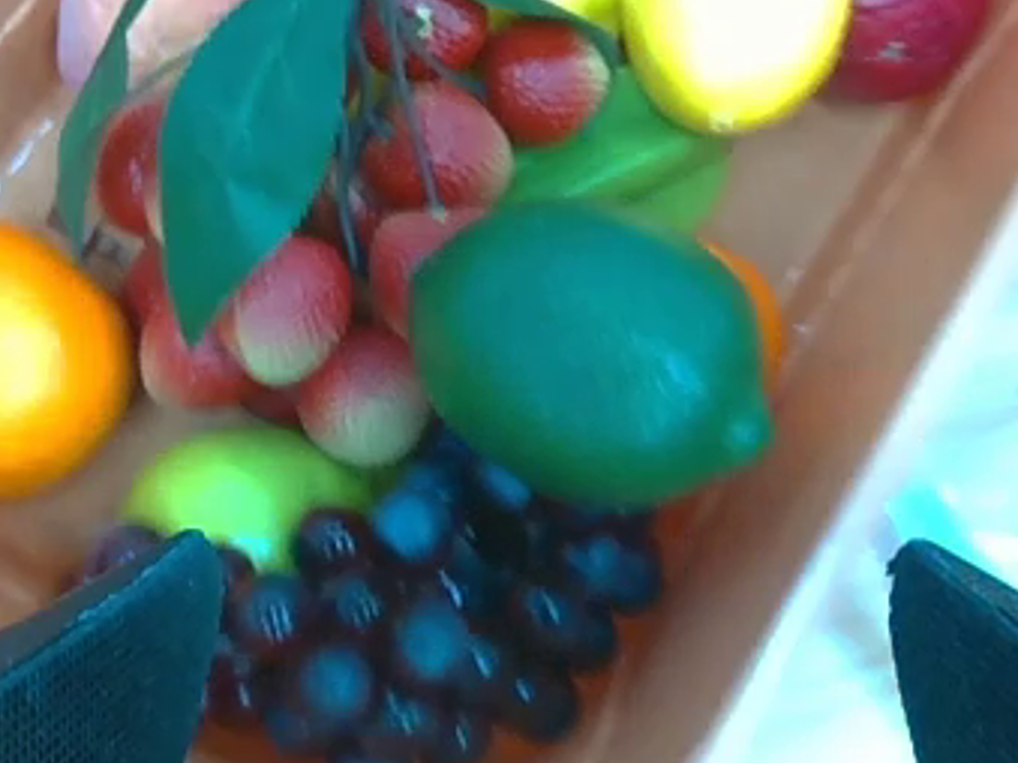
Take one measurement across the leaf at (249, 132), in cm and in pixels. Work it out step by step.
Actual size ~ 3.5 cm
Edge pixels: (170, 104), (329, 160)
Size in the image = sqrt((329 - 170)**2 + (160 - 104)**2) = 169 px
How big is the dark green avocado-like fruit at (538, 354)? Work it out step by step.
Actual size ~ 7.6 cm
Edge pixels: (415, 354), (758, 354)
Size in the image = 758 - 415 = 343 px
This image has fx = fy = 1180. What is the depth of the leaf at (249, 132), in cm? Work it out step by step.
Distance from the camera = focal length * actual size / size in the image = 1180 * 3.5 / 169 = 24.4 cm
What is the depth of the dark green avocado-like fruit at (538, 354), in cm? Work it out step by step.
Distance from the camera = focal length * actual size / size in the image = 1180 * 7.6 / 343 = 26.1 cm
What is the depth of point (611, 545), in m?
0.297
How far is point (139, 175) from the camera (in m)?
0.306
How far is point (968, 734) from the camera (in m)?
0.119
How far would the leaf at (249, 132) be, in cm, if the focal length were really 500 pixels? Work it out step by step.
Distance from the camera = focal length * actual size / size in the image = 500 * 3.5 / 169 = 10.4 cm
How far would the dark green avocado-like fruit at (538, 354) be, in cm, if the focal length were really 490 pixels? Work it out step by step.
Distance from the camera = focal length * actual size / size in the image = 490 * 7.6 / 343 = 10.9 cm
